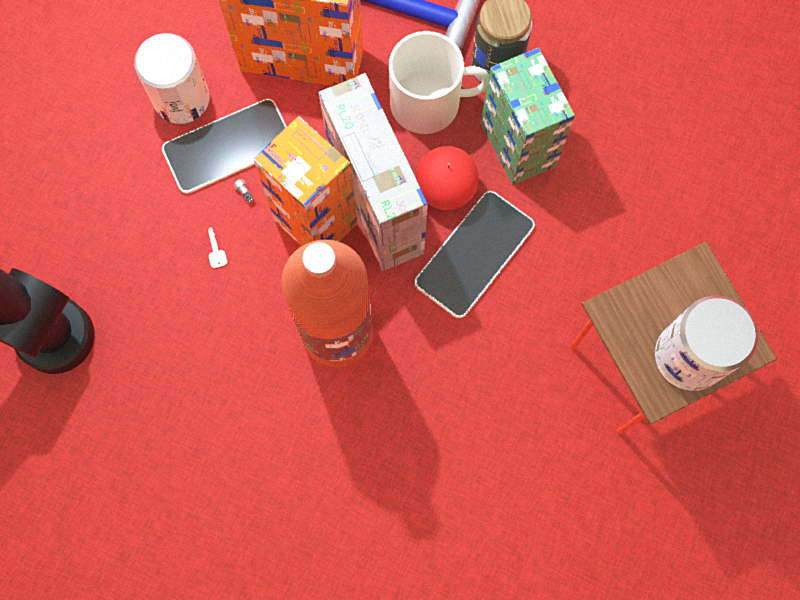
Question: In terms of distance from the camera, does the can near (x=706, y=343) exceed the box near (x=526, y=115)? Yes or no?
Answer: No

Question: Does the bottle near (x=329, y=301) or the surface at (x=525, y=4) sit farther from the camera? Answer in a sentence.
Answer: My answer is the surface at (x=525, y=4).

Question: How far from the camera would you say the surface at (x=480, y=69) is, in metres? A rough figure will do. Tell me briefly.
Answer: Close to 1.3 m.

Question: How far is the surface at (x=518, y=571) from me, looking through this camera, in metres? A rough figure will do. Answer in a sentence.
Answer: It's roughly 1.2 m from the lens.

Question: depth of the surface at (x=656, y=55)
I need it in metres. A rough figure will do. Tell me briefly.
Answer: Estimated at 1.4 m.

